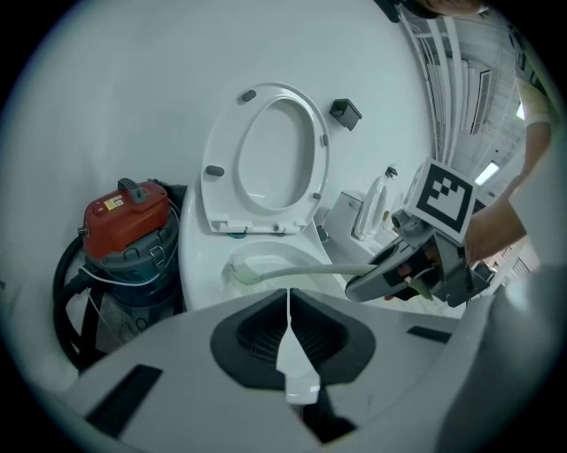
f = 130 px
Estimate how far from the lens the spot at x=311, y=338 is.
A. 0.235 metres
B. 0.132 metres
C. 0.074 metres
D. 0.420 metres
C
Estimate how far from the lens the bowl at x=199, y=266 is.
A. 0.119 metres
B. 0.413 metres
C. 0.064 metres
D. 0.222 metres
D
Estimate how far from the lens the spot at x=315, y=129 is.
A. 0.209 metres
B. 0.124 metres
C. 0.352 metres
C
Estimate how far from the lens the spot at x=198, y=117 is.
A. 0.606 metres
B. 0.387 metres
B
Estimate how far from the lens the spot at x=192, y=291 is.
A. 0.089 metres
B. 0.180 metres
B
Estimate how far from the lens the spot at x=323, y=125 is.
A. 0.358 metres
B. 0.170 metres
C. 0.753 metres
A
